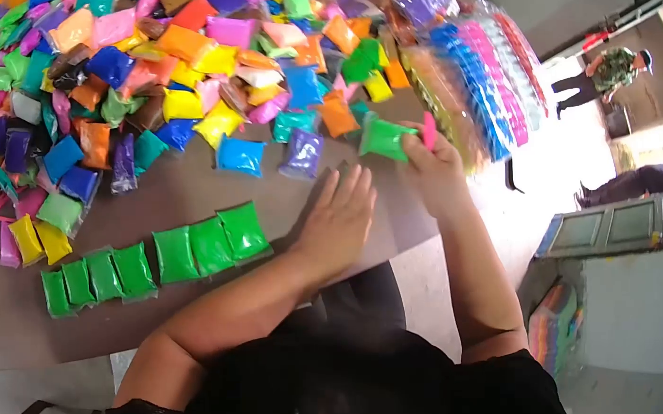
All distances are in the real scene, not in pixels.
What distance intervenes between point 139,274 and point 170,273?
0.04m

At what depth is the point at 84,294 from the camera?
26.1cm

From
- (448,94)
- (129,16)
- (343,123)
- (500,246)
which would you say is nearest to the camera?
(129,16)

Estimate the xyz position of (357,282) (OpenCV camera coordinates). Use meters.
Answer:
(0.053, 0.150, 0.566)

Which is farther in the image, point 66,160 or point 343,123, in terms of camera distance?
point 343,123

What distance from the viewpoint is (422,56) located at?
0.46m

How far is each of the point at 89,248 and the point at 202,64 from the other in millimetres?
287

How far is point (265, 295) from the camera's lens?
328 millimetres

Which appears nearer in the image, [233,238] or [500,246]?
[233,238]

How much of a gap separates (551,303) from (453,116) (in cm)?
181.5

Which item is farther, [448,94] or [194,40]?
[448,94]

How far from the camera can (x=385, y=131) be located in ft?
1.12

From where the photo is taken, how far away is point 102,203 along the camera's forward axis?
0.988ft

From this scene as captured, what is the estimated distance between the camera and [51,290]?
239mm

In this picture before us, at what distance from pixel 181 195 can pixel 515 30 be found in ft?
2.52

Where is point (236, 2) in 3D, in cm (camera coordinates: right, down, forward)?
(-12.0, -27.7, 30.6)

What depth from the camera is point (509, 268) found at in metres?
1.53

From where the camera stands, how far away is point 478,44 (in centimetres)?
44.5

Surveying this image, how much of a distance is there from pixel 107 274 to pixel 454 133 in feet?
1.97

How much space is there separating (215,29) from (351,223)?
321 mm

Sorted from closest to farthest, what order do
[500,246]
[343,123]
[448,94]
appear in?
[343,123]
[448,94]
[500,246]

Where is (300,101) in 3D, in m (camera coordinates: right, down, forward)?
(-0.042, -0.152, 0.396)

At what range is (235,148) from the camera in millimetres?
370
